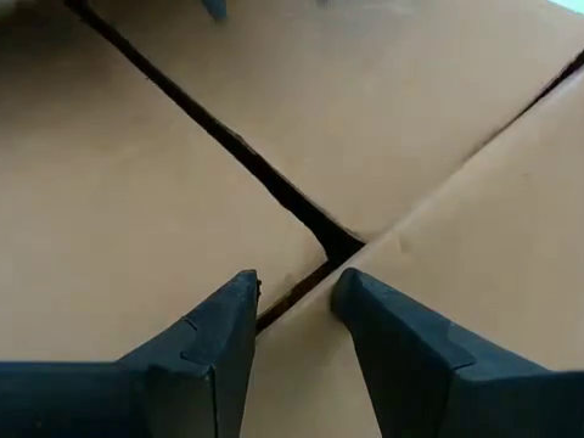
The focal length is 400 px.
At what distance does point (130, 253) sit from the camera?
144 mm

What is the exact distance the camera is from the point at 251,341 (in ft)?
0.294

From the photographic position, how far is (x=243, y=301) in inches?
3.30

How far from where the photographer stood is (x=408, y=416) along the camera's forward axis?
0.236 ft

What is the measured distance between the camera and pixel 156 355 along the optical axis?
0.060m

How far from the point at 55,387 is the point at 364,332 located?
71 mm

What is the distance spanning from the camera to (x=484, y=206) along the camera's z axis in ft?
0.445

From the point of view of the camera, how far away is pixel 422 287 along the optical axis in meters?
0.125

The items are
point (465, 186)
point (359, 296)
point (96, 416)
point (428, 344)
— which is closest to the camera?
point (96, 416)

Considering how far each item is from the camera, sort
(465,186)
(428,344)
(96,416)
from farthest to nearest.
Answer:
(465,186) > (428,344) > (96,416)

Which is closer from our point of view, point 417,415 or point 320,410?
point 417,415

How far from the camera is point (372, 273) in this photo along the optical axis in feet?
0.387

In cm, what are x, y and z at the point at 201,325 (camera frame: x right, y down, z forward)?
(-1.7, 1.9, 7.1)

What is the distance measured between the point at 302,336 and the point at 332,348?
12mm

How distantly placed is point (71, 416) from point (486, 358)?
0.058m

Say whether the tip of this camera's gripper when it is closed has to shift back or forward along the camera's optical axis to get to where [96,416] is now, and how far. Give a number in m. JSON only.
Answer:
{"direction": "back", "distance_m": 0.075}

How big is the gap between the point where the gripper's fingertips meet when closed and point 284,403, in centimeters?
3.3

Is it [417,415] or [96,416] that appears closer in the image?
[96,416]

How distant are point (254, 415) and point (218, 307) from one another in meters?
0.045

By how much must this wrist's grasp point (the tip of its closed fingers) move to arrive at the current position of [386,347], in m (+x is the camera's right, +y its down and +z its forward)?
(0.015, 0.006, -0.029)

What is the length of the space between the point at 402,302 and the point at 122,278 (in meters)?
0.101

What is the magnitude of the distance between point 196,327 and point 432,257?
3.32 inches

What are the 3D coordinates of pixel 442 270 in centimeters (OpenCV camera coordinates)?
(4.8, 1.7, 12.9)

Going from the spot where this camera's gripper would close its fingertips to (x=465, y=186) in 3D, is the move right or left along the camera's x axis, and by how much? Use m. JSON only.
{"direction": "right", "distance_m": 0.053}

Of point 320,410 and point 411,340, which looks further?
point 320,410

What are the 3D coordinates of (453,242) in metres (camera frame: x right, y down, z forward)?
(0.052, 0.008, 0.130)

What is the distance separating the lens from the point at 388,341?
8.0 centimetres
